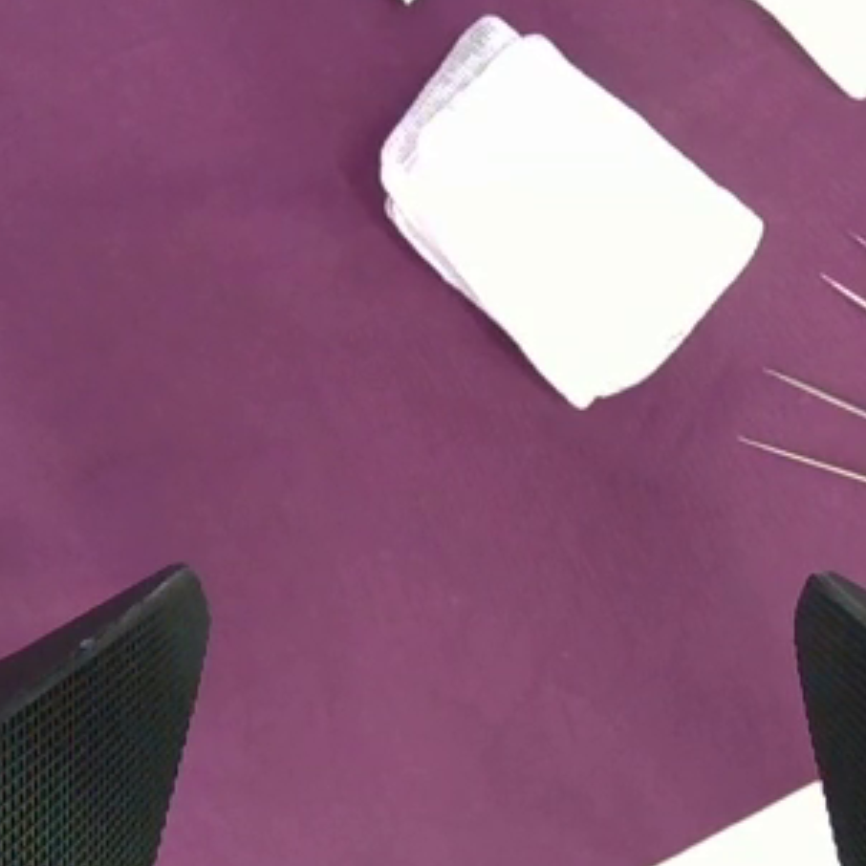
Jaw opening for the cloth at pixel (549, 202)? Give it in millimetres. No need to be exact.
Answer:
72
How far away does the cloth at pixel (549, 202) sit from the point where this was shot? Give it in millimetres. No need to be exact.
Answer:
218
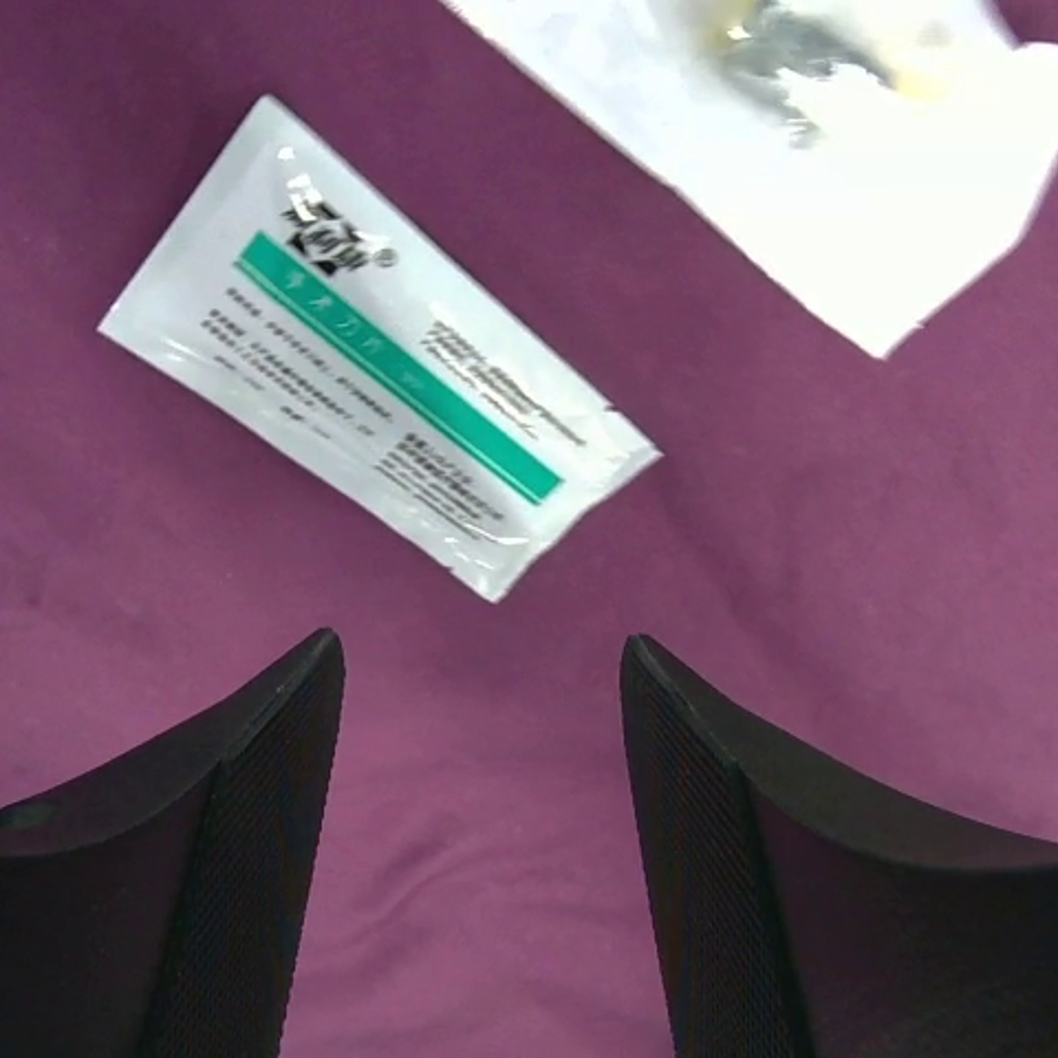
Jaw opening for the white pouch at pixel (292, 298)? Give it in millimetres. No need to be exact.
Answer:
47
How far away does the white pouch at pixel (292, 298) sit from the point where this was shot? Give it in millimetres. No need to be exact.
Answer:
149
